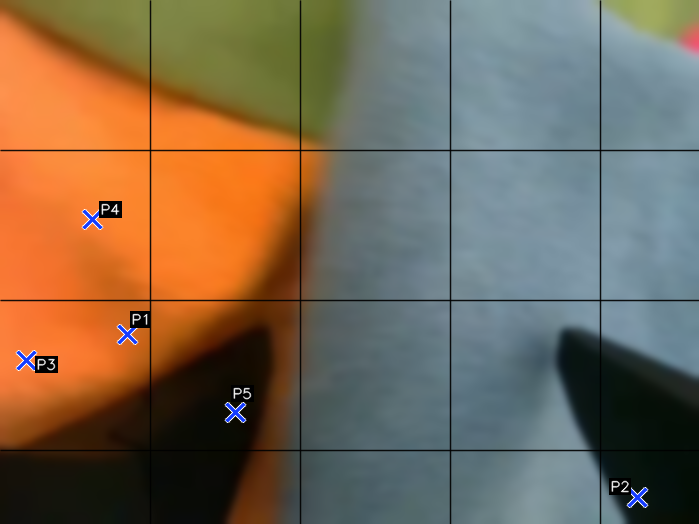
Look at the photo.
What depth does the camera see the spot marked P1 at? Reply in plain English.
The spot marked P1 appears at a camera distance of 9.2 cm.
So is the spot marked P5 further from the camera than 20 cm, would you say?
no
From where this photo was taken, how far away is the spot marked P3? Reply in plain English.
The depth of the spot marked P3 is 9.1 cm.
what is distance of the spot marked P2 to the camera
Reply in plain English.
The z-distance from the camera to the spot marked P2 is 8.1 cm.
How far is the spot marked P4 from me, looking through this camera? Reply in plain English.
The z-distance from the camera to the spot marked P4 is 9.3 cm.
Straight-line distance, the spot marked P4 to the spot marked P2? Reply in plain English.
The Euclidean distance from the spot marked P4 to the spot marked P2 measures 11.3 cm.
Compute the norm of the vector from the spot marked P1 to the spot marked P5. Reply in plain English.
The spot marked P1 and the spot marked P5 sit about 2.6 cm from each other.
